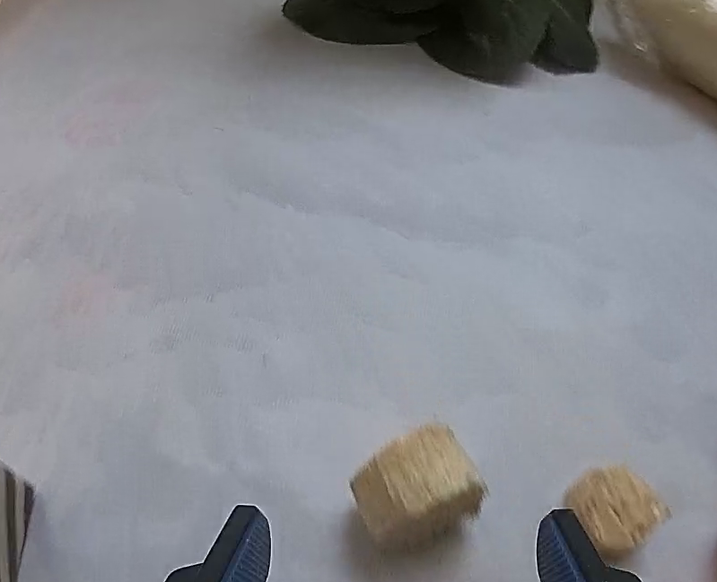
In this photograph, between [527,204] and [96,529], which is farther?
[527,204]

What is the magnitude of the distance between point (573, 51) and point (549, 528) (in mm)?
241

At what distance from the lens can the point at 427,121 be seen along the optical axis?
0.220 meters

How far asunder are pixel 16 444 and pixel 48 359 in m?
0.029

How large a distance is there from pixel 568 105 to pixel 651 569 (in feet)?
0.660

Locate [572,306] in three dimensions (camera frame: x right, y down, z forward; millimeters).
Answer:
(72, 4, 178)

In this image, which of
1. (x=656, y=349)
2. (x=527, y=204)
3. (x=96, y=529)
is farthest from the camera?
(x=527, y=204)

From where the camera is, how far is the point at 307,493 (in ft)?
0.458

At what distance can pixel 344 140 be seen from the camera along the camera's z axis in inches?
8.25

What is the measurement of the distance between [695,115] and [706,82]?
0.087 ft

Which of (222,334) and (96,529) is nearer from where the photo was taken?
(96,529)

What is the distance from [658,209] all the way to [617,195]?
0.065 feet

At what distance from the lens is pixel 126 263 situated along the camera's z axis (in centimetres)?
17.4

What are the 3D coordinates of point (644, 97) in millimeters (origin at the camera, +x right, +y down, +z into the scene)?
(147, -109, 254)

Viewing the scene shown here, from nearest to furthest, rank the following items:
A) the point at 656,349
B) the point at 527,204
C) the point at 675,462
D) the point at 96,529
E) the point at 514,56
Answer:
the point at 96,529, the point at 675,462, the point at 656,349, the point at 527,204, the point at 514,56

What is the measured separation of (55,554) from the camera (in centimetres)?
12.4

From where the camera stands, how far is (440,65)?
9.55 inches

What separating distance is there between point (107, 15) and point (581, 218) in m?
0.265

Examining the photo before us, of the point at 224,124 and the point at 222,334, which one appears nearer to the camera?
the point at 222,334

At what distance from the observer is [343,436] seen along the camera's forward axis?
14.9cm

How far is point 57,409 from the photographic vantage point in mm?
146

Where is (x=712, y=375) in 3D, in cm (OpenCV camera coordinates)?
(12.8, 2.6, 17.0)

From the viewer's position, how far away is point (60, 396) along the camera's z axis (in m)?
0.148
